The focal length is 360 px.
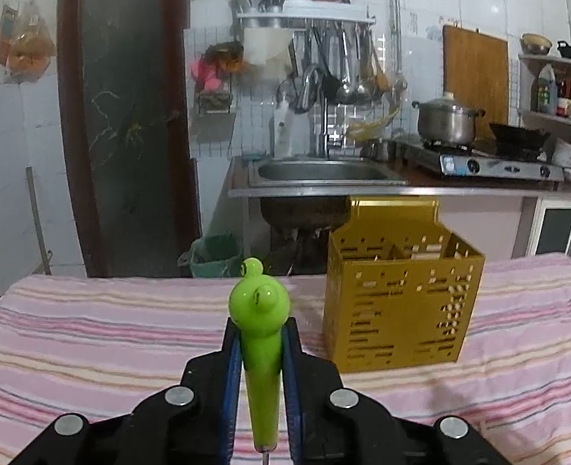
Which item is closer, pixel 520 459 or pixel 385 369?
pixel 520 459

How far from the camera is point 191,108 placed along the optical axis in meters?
1.458

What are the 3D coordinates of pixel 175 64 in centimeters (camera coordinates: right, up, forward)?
(-46.8, 73.7, 138.8)

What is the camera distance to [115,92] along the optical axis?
1409 millimetres

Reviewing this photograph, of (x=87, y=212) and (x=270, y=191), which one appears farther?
(x=87, y=212)

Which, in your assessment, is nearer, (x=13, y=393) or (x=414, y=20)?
(x=13, y=393)

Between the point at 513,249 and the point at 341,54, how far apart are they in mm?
1106

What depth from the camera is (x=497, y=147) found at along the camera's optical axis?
1403 mm

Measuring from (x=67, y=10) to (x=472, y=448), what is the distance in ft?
6.214

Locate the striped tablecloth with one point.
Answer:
[40,365]

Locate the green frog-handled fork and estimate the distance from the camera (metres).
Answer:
(261,336), 0.101 metres

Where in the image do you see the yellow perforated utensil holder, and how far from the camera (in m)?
[400,307], 0.325 m

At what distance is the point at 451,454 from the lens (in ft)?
0.177

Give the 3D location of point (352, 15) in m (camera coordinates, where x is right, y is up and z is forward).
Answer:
(0.302, 0.932, 1.329)

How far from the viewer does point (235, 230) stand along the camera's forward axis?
65.27 inches

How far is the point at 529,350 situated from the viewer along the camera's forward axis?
34.8cm

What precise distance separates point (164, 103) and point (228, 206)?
55.8 centimetres

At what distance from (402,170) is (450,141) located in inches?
8.92

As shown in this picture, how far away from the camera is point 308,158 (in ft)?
4.821

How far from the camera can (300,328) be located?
417mm
